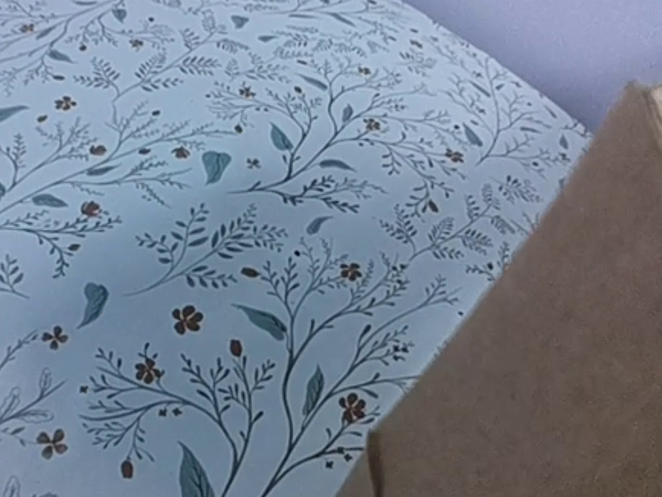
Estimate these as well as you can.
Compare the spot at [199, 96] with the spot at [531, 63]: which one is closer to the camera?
the spot at [199, 96]
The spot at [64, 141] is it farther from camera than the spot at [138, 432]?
yes
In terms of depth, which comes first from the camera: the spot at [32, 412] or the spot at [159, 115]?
the spot at [32, 412]
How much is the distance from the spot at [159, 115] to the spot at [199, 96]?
41 millimetres
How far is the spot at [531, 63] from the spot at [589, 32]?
94 millimetres
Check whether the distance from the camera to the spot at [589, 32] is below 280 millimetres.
no
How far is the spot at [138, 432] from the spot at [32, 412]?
50 millimetres
